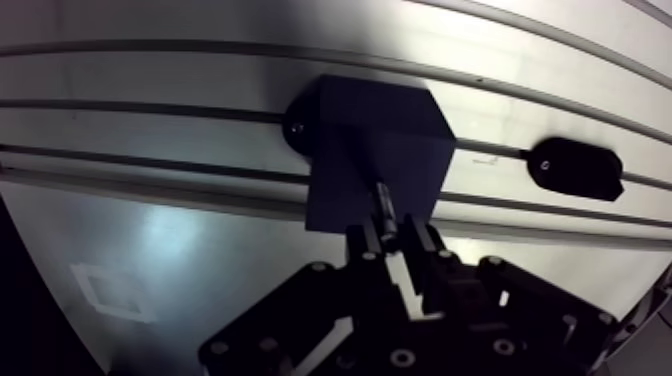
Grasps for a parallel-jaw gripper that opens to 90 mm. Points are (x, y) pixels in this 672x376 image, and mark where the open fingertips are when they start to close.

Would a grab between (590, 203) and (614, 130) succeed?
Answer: Yes

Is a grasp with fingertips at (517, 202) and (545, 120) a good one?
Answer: No

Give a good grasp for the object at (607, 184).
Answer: [[548, 207], [607, 127]]

